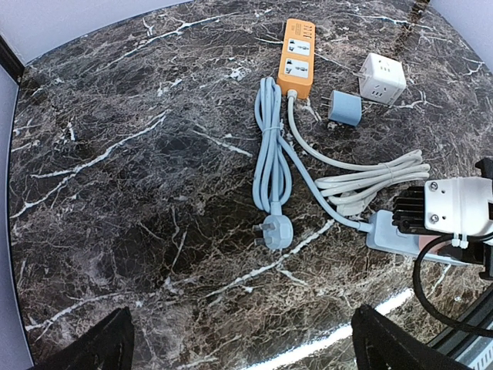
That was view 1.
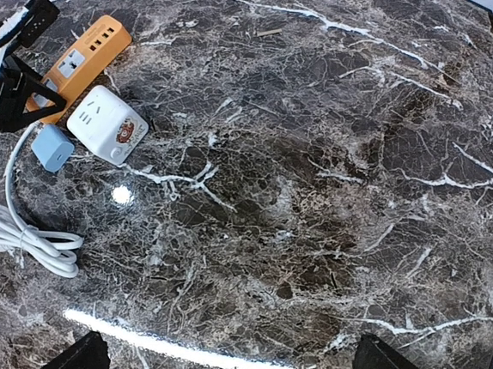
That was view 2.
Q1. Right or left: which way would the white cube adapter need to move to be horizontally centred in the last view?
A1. Right

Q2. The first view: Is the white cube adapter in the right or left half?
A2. Right

